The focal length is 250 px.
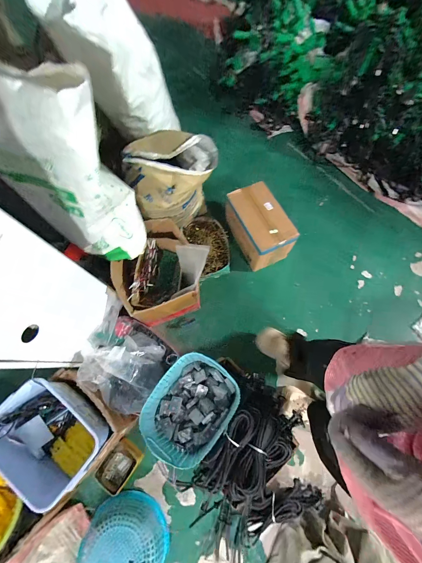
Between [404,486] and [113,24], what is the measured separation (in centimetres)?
132.6

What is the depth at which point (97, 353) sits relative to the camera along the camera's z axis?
0.849 m

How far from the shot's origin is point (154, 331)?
1.111 metres

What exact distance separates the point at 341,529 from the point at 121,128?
173.0 centimetres

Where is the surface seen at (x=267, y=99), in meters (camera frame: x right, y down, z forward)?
(0.331, -1.070, 1.450)

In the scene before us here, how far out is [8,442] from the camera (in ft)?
2.575

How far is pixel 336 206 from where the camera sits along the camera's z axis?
1.397 metres

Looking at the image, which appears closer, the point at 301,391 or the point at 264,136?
the point at 301,391

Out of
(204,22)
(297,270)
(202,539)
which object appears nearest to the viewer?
(202,539)

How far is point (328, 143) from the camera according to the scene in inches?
56.00

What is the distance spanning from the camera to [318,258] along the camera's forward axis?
1271mm

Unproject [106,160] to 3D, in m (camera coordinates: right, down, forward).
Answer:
(-0.499, -0.577, 1.176)

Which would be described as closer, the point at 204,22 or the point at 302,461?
the point at 302,461

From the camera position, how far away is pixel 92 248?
91.1 cm

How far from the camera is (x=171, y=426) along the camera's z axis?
2.485 ft

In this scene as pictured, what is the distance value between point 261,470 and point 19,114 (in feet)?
3.440

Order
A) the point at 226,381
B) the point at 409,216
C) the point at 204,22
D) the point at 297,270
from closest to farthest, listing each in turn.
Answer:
the point at 226,381 → the point at 297,270 → the point at 409,216 → the point at 204,22

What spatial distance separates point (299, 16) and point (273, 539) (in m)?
2.384

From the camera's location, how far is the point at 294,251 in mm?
1273

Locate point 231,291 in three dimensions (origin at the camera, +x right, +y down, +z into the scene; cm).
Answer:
(10.2, 5.0, 123.3)

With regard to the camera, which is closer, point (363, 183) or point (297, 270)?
point (297, 270)

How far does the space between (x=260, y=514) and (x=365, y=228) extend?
1.395m

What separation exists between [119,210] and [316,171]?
1188mm
